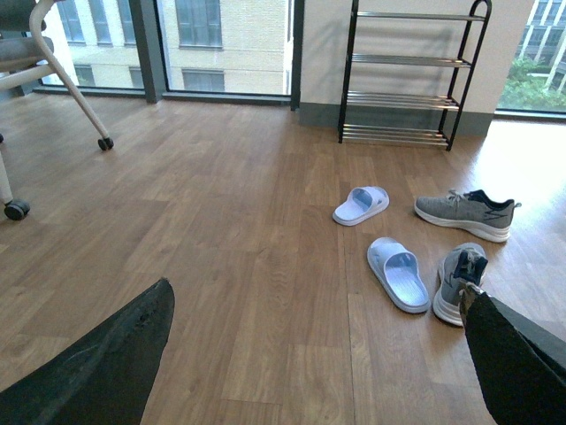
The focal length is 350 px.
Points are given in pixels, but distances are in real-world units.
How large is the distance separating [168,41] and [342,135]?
4.093 feet

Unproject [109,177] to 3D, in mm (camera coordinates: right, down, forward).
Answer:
(-635, -146, 1286)

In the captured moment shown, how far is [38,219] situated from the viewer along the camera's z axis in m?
1.035

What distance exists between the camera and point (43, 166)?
1375 millimetres

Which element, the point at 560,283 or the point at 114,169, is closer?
the point at 560,283

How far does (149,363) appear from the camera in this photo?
8.4 centimetres

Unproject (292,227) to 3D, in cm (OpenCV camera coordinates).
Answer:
(2.8, 3.0, 100.9)

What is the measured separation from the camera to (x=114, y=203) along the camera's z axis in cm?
112.2

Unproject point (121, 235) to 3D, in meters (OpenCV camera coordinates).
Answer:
(-0.441, 0.048, 0.963)

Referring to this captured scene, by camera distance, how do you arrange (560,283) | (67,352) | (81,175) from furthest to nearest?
1. (81,175)
2. (560,283)
3. (67,352)

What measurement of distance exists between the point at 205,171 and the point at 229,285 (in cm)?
65.1

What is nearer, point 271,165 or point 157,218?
point 157,218

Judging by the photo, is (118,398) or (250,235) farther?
(250,235)

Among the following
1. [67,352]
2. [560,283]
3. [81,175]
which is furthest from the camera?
[81,175]

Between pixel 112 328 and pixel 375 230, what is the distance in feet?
3.211

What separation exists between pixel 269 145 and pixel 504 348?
1540 mm

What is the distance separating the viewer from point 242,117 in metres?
1.954

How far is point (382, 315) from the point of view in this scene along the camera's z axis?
73.7 centimetres

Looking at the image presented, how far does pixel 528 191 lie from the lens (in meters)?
1.216

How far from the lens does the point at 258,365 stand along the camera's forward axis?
63.4cm

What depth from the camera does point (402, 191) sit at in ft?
3.963

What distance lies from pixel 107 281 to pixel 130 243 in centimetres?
14.9

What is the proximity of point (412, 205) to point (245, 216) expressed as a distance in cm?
53.2
